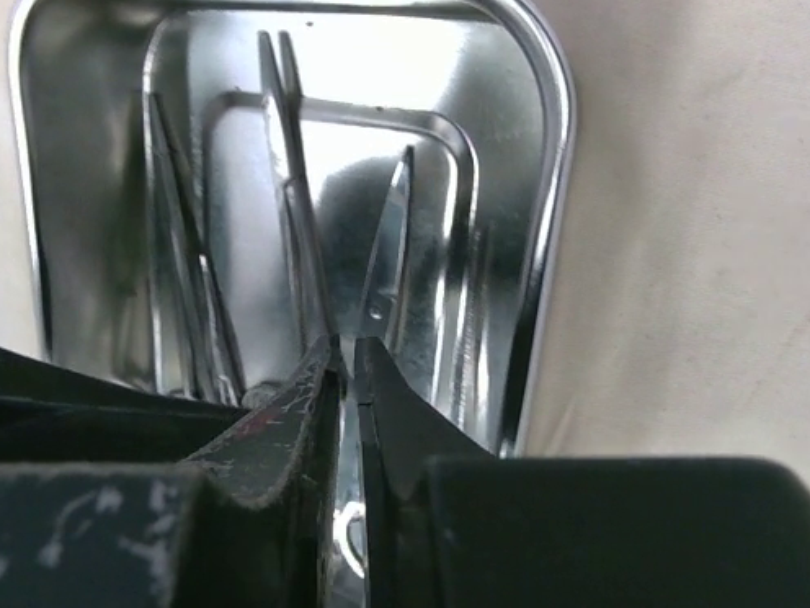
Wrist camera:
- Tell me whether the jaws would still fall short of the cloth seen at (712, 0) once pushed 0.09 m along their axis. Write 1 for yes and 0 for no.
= 0
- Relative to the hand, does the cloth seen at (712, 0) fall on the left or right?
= right
